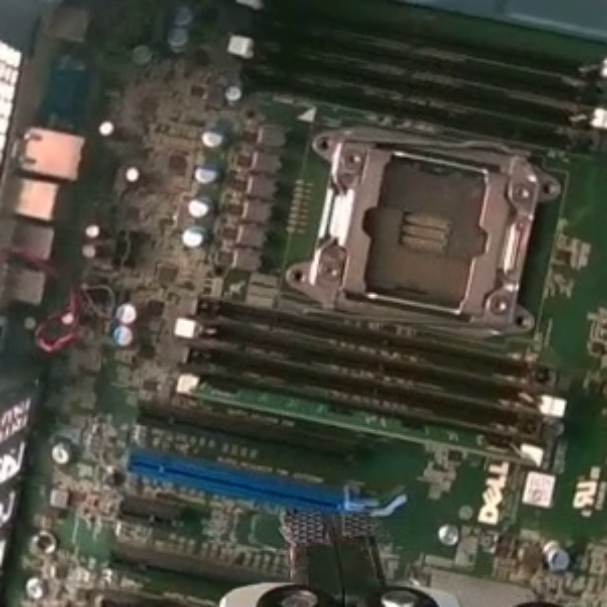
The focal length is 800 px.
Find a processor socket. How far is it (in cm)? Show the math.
Pixel: (428, 222)
Edges: (323, 214), (528, 247)
Span in the image = sqrt((528 - 323)^2 + (247 - 214)^2) = 208 px
Real span: about 8.5 cm
Depth = focal length * real span / span in the image = 800 * 8.5 / 208 = 32.7 cm
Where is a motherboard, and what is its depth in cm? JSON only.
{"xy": [380, 243], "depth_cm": 32.8}
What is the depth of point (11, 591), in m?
0.337
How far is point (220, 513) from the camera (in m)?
0.334
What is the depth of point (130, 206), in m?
0.335
